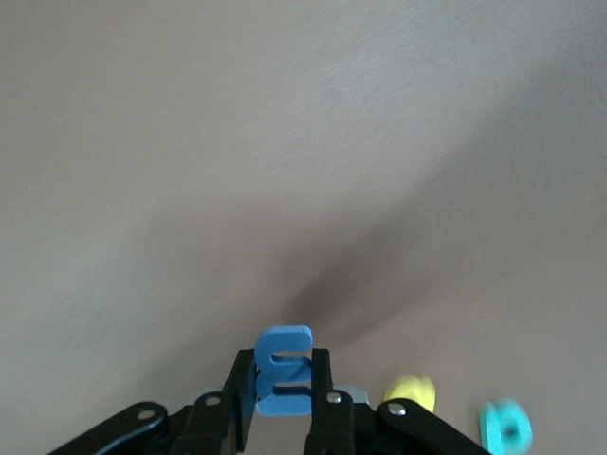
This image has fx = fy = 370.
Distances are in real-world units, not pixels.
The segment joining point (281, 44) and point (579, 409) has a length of 10 inches.
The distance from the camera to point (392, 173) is 7 inches.
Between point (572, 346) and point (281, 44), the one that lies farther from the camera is point (572, 346).
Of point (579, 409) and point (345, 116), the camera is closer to point (345, 116).
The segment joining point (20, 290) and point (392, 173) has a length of 8 inches.
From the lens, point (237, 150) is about 7 inches away.
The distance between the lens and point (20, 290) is 7 inches.
